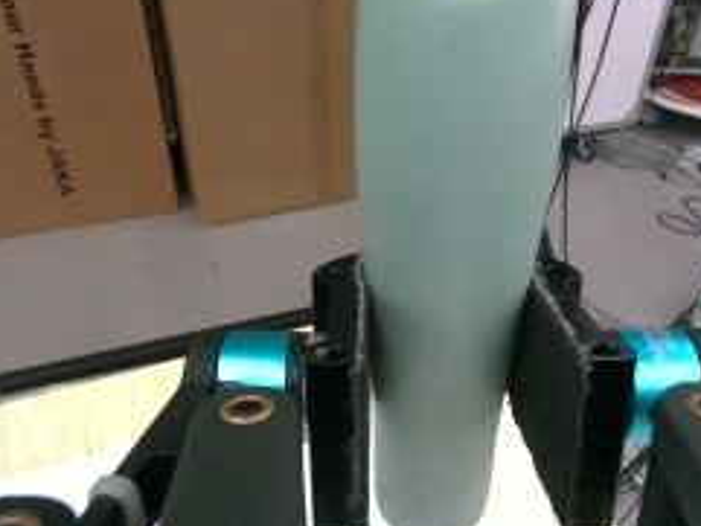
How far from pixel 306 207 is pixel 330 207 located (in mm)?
74

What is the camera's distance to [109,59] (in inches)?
66.25

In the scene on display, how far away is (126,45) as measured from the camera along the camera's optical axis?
5.498ft

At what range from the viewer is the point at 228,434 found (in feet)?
0.21

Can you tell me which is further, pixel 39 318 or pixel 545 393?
pixel 39 318

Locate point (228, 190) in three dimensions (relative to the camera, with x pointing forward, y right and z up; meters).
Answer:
(1.914, -0.363, 0.216)

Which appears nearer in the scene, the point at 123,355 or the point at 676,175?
the point at 123,355

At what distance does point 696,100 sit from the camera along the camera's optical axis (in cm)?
248.6

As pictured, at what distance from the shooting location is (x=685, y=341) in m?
0.08

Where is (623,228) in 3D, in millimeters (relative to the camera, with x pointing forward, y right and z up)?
(1967, 865, 110)

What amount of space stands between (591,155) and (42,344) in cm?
194.9

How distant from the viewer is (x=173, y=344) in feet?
5.00

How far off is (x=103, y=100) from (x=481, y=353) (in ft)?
6.01

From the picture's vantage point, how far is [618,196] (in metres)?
2.13

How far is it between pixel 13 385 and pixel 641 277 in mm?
1631

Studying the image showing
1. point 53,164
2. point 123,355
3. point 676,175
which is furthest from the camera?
point 676,175

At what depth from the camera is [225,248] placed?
1842 mm
